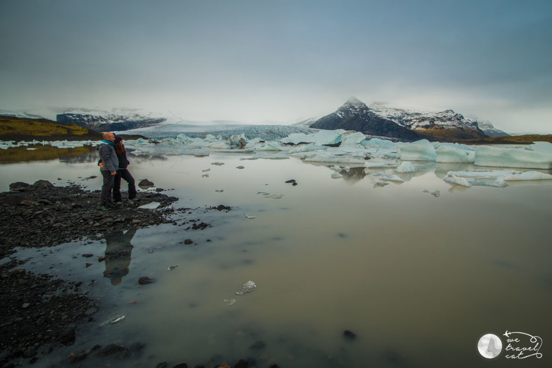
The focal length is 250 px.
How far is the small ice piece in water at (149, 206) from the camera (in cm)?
409.4
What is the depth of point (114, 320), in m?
1.617
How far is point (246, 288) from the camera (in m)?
1.931
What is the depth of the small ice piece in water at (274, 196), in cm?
476.2
